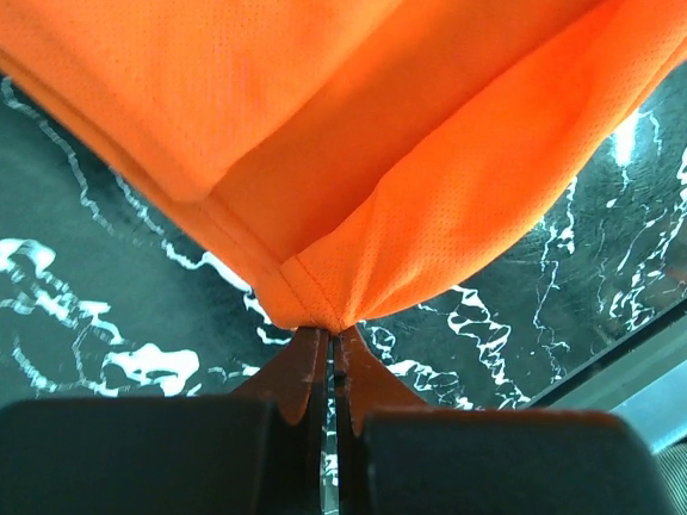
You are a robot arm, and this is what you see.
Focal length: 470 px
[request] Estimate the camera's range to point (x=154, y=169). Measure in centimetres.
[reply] 12.6 centimetres from the camera.
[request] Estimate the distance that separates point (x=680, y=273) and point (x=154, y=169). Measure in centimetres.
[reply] Straight line: 41.3 centimetres.
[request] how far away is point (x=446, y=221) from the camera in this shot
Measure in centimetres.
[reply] 13.6 centimetres or so.
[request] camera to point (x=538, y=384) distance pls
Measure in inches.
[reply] It's about 15.7 inches away.
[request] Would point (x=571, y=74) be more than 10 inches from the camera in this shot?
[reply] No
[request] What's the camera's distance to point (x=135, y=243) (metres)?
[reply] 0.160 metres from the camera.
